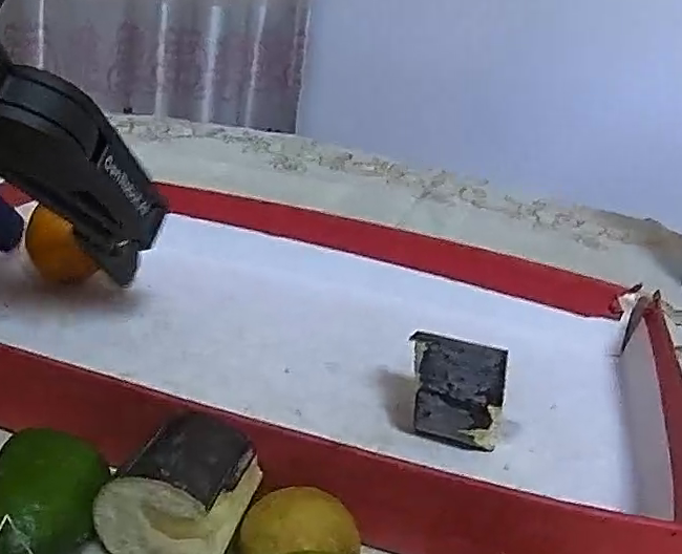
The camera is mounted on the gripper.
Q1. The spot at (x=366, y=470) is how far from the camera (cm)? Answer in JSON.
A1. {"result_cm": 19.8}

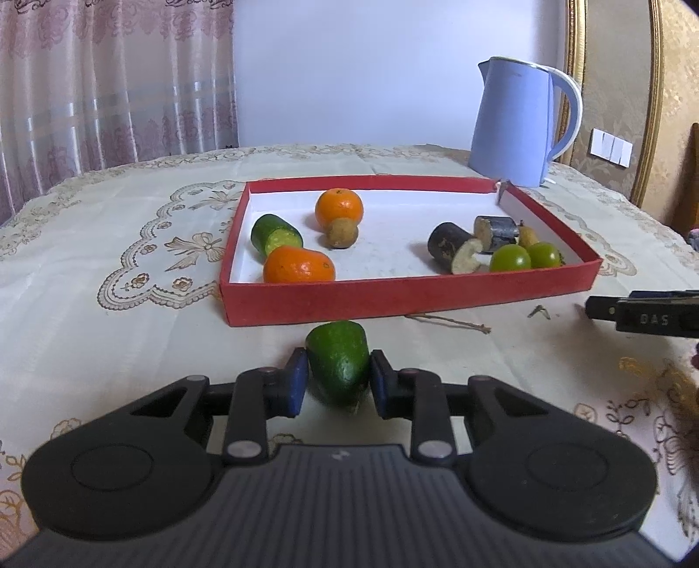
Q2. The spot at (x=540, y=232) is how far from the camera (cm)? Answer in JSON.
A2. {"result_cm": 31.2}

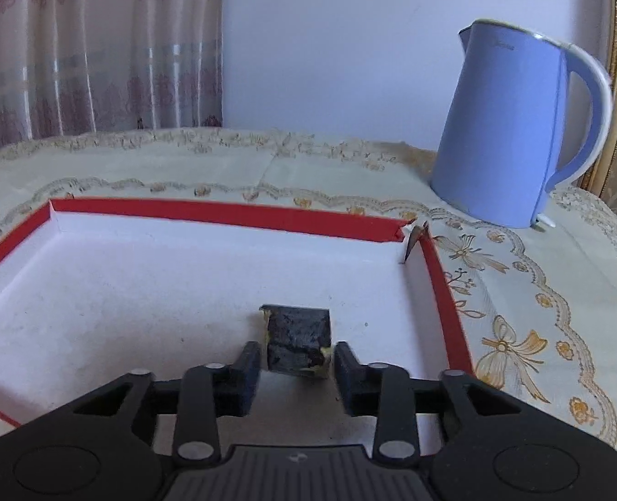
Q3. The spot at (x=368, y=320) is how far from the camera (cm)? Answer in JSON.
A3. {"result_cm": 20.6}

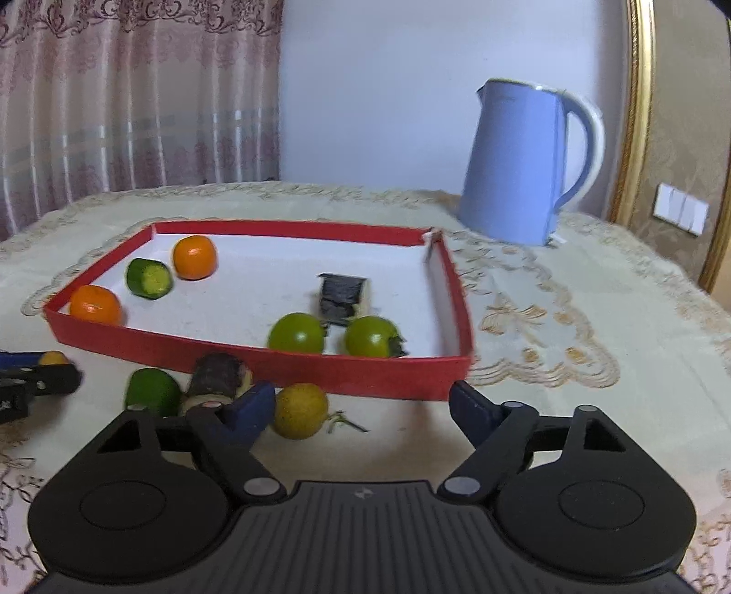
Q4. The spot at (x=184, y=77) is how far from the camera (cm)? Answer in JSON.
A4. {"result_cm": 81.0}

